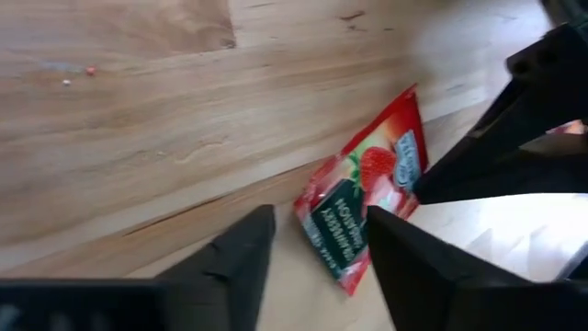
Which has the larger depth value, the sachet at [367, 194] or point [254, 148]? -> sachet at [367, 194]
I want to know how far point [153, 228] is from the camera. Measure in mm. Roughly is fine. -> 83
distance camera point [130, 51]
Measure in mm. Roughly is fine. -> 72
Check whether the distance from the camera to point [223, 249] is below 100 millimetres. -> yes
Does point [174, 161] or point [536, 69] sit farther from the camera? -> point [536, 69]
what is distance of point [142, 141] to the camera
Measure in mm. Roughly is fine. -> 77
